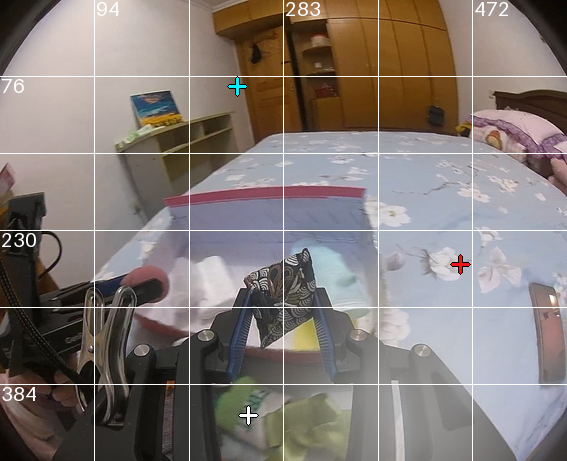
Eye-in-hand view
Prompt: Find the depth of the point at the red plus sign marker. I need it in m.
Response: 0.219

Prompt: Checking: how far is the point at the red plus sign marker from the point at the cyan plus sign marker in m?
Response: 3.465

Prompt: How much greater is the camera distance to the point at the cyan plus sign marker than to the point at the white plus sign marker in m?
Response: 2.518

